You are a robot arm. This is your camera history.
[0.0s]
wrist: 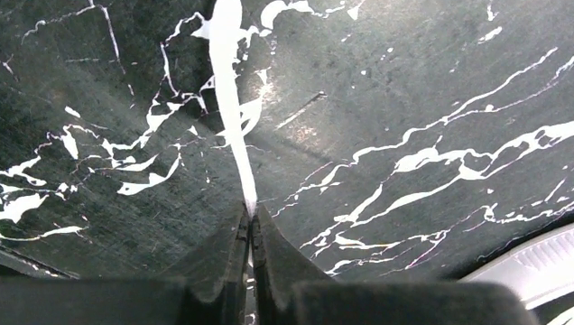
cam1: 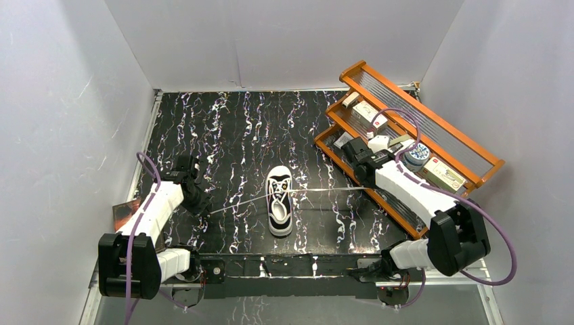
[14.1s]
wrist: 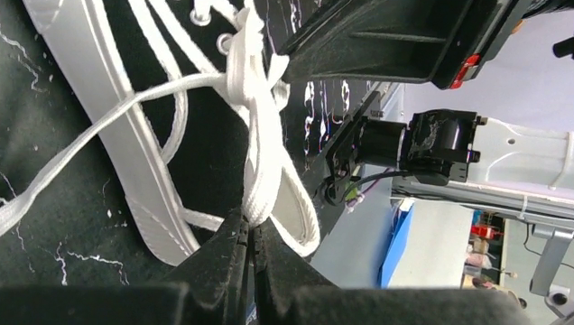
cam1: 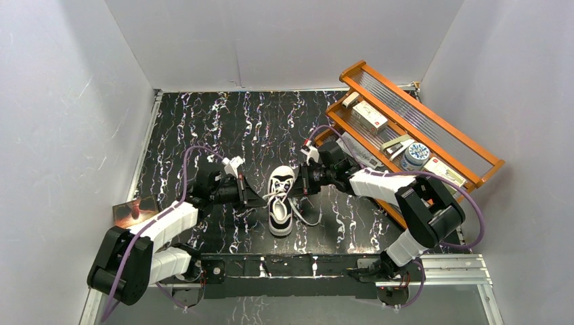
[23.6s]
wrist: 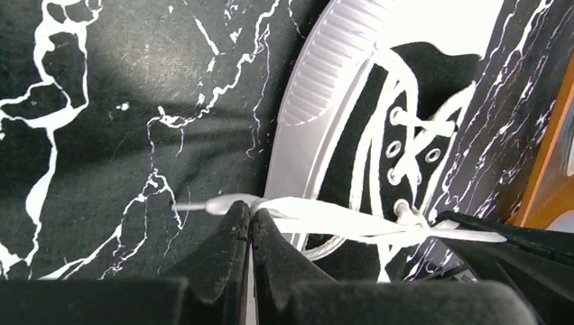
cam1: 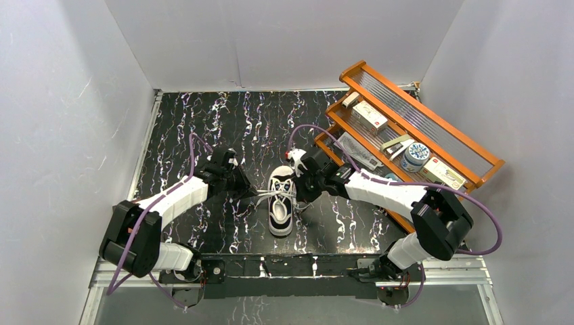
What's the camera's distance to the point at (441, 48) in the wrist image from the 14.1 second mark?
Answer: 19.7 cm
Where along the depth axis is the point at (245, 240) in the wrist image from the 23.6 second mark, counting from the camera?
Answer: 11.0 cm
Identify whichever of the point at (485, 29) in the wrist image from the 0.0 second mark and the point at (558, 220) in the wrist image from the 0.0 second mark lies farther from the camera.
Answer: the point at (558, 220) in the wrist image from the 0.0 second mark
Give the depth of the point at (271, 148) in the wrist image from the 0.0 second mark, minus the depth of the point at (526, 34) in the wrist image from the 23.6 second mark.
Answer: -14.0 cm
